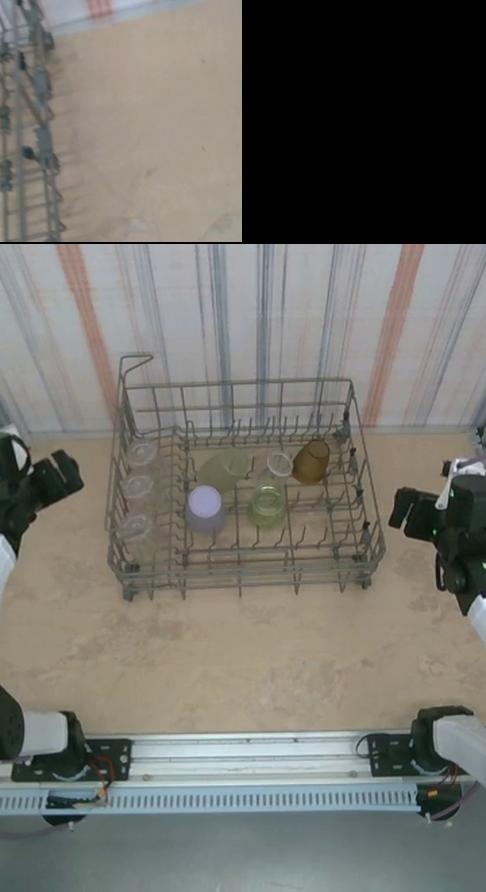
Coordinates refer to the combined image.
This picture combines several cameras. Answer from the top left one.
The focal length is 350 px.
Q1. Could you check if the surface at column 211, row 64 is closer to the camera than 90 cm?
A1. yes

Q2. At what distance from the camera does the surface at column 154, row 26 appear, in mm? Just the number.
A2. 501

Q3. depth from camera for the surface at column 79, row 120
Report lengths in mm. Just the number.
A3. 425

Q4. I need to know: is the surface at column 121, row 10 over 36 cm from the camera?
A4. yes

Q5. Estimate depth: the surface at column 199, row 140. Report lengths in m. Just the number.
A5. 0.390

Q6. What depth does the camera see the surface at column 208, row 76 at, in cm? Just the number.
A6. 43.8

